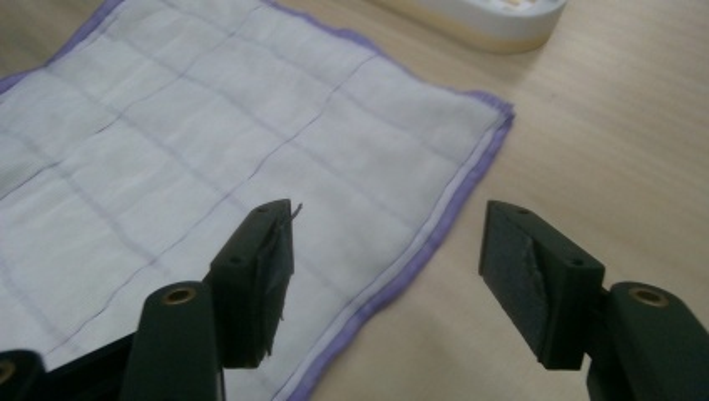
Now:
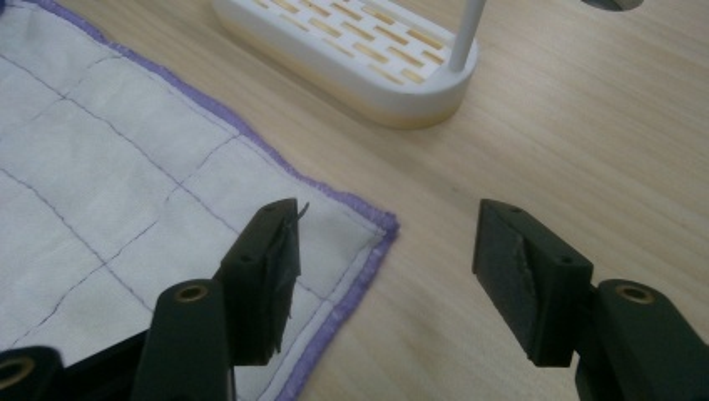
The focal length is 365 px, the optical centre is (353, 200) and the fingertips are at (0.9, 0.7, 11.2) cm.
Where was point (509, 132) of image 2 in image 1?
[595, 55]
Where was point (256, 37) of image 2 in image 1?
out of view
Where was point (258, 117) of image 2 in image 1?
[385, 47]
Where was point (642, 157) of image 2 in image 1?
out of view
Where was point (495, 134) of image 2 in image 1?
[584, 57]
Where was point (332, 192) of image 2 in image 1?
[458, 92]
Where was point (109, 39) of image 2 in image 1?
out of view
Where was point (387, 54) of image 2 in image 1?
out of view
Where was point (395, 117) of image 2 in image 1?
[499, 41]
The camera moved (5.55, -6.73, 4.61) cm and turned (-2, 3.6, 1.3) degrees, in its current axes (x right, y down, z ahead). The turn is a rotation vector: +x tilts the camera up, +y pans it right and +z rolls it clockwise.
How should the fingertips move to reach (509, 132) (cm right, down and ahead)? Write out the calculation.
In image 1: (595, 55)
Lens distortion: small
Without the rotation = (595, 55) rotated by (2, -3.6, -1.3) degrees = (563, 41)
Disparity in y = 41 − 132 = -91 px
Pixels from centre = 41 − 200 = -159 px
Depth = (focal length × move down − pixels from centre × move ahead) / disparity = (365 × (-6.73) − (-159) × 4.61) / (-91) = (-2456.45 − (-732.99)) / (-91) = -1723.46 / (-91) = 18.9 cm
Right of the camera = (x − centre x) × depth / focal length = (509 − 353) × 18.9 / 365 = 8.1 cm
Down from the camera = (y − centre y) × depth / focal length = (132 − 200) × 18.9 / 365 = -3.5 cm
From the fingertips = (right, down, depth) − fingertips = (8.1, -3.5, 18.9) − (0.9, 0.7, 11.2) = (7.2, -4.2, 7.7) cm
Between the fingers? no
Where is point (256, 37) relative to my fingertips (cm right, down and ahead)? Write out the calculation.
In image 1: out of view, so can't triangulate
Depth by eye ≈ 20.0 cm
Right of the camera = (x − centre x) × depth / focal length = (256 − 353) × 20.0 / 365 = -5.3 cm
Down from the camera = (y − centre y) × depth / focal length = (37 − 200) × 20.0 / 365 = -8.9 cm
From the fingertips = (right, down, depth) − fingertips = (-5.3, -8.9, 20.0) − (0.9, 0.7, 11.2) = (-6.2, -9.6, 8.8) cm
Between the fingers? no
